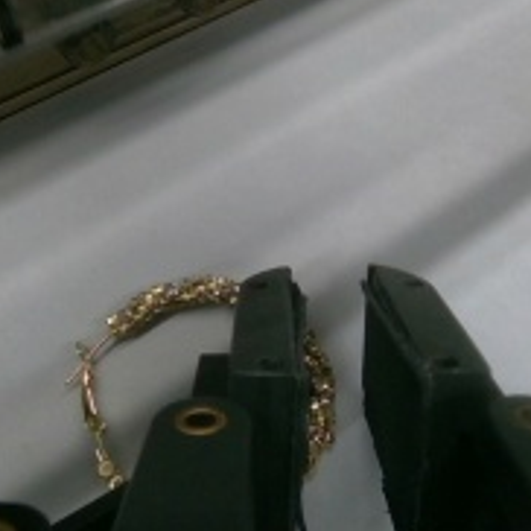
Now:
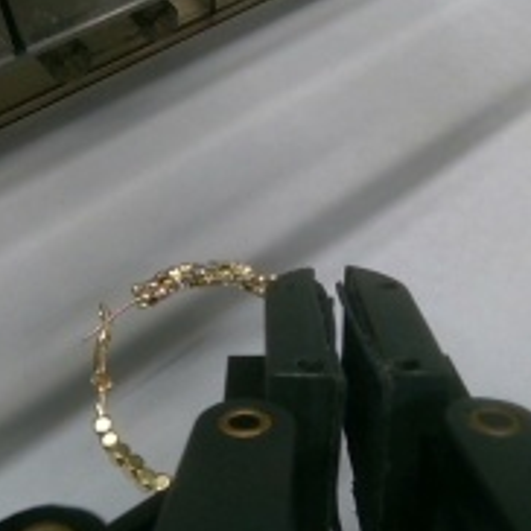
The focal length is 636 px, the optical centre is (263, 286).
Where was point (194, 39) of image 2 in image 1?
[240, 12]
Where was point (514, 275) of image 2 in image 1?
out of view
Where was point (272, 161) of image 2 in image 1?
[336, 171]
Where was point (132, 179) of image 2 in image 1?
[164, 188]
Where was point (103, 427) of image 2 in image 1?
hidden
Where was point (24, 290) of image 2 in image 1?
[28, 329]
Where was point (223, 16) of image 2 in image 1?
out of view
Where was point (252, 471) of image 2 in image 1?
on the gripper
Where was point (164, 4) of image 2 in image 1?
out of view
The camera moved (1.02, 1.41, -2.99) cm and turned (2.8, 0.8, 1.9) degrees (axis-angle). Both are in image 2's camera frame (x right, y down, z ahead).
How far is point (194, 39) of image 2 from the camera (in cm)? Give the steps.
Match in image 1: (240, 12)
Lens distortion: small
With the camera's turn undone = (240, 12) rotated by (-2.8, -0.8, -1.9) degrees = (223, 49)
Parallax in x = 223 − 194 = 29 px
Pixels from centre = 223 − 263 = -40 px
Depth = (focal length × move right − pixels from centre × move ahead) / parallax = (636 × 1.02 − (-40) × (-2.99)) / 29 = (648.72 − 119.6) / 29 = 529.12 / 29 = 18.2 cm
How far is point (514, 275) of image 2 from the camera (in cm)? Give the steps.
Match in image 1: out of view, so can't triangulate
Depth by eye ≈ 15.3 cm
